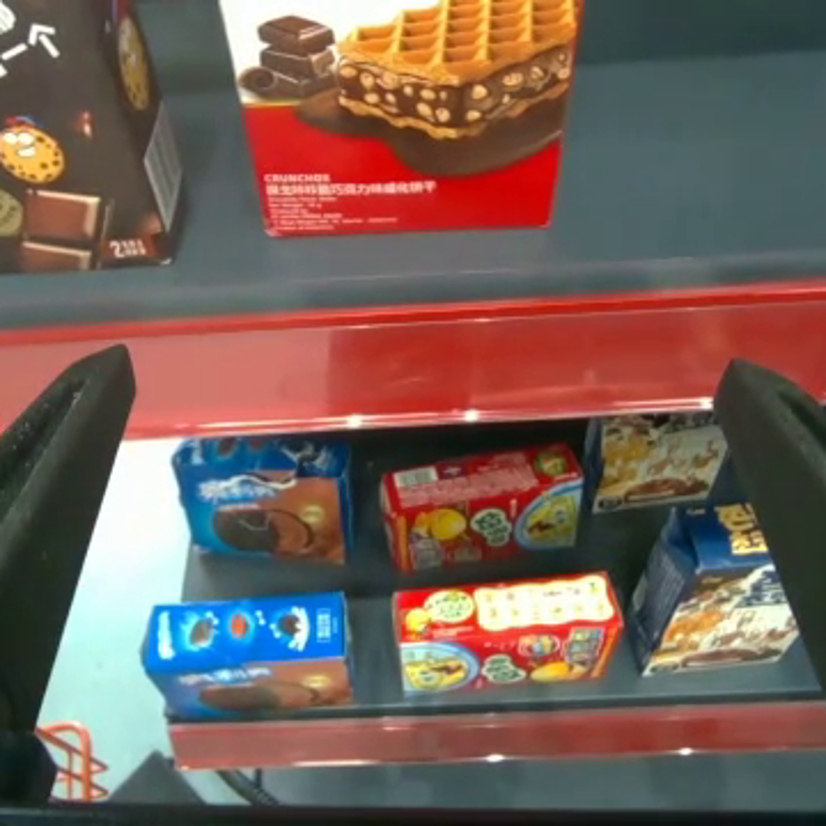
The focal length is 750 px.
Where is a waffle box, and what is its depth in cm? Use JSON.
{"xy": [402, 92], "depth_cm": 18.8}
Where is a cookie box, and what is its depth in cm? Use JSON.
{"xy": [531, 629], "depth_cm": 42.7}
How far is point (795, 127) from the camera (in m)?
0.253
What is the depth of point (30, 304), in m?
0.223
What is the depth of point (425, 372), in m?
0.219
